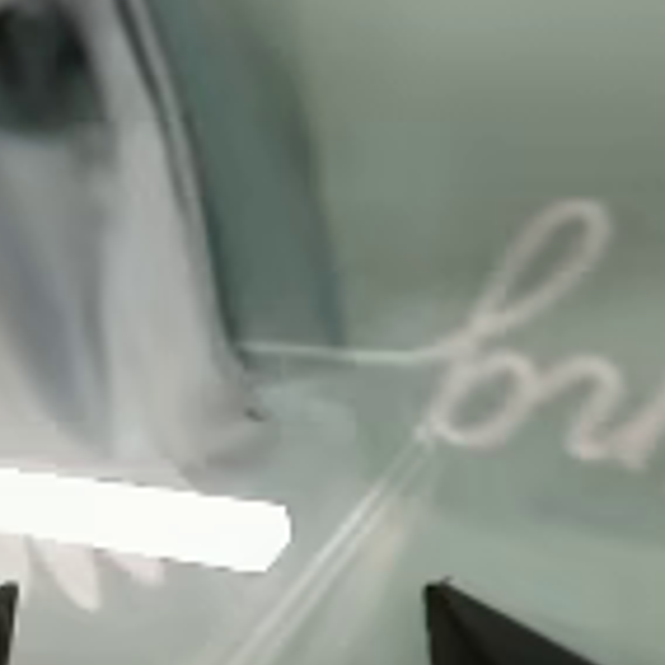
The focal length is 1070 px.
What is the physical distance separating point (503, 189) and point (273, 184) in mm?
39

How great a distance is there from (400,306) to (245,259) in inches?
1.17

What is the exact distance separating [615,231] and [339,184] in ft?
0.145

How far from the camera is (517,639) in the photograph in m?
0.168

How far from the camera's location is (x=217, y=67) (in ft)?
0.593

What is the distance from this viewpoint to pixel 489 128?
0.166m

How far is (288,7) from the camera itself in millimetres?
172

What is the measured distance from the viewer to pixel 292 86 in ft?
0.580

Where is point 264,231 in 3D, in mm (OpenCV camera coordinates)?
(-12, -18, 190)

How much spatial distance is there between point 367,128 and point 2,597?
0.329 feet

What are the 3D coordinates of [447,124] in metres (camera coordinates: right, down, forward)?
(0.017, -0.032, 0.169)

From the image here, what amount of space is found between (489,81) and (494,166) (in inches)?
0.49

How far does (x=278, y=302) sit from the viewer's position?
195mm

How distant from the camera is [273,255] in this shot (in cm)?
19.1

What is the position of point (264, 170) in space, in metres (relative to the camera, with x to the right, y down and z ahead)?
(-0.012, -0.028, 0.185)

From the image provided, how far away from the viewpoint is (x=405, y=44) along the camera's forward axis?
0.546 feet

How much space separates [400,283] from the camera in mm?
183

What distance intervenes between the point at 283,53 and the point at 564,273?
0.185 feet
